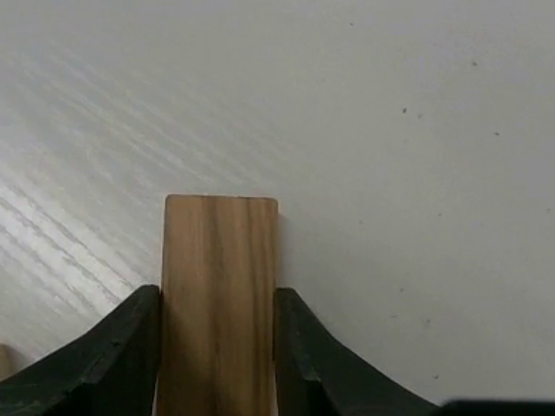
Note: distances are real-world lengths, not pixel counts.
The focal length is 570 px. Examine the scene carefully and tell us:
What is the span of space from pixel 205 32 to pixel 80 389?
0.389ft

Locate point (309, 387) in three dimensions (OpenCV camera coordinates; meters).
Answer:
(0.005, 0.026, 0.082)

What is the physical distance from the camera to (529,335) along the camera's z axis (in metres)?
0.166

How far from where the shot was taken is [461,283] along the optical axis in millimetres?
166

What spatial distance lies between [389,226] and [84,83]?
9.6 centimetres

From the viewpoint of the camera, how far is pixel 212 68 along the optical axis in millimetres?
166

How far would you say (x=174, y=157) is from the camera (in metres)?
0.160

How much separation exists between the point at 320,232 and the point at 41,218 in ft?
0.255

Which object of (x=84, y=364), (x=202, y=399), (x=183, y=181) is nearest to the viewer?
(x=84, y=364)

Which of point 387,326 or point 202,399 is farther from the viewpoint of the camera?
point 387,326

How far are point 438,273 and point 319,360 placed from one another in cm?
8.1

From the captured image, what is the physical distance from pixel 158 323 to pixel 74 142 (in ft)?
0.189

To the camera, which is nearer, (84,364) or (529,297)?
(84,364)

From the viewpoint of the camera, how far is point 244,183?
0.531ft

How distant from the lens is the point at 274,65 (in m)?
0.169

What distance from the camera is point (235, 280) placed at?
14.5 cm

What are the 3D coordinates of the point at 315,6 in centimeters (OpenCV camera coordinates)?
(1.1, -6.1, 17.4)

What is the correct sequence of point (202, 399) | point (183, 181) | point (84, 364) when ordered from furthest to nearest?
point (183, 181) > point (202, 399) > point (84, 364)

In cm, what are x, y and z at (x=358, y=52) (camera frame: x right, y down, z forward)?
(2.4, -4.6, 17.4)

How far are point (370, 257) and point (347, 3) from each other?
0.077 metres

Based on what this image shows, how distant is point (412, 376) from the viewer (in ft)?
0.522

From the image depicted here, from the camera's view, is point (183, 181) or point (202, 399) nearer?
point (202, 399)

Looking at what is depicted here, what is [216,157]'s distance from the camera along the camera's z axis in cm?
16.2
